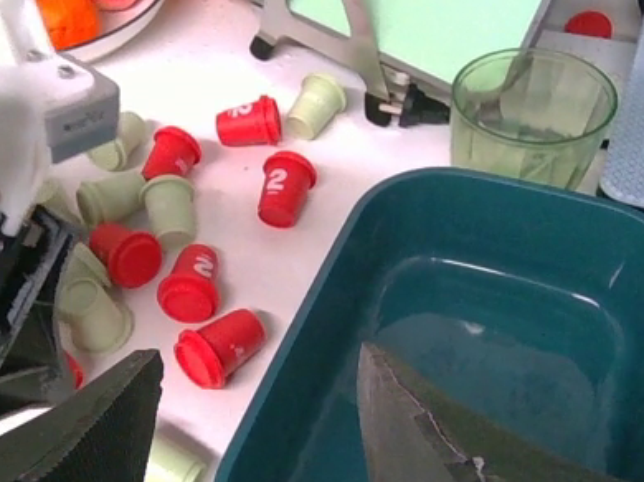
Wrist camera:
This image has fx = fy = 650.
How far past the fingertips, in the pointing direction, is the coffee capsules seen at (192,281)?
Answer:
15.5 cm
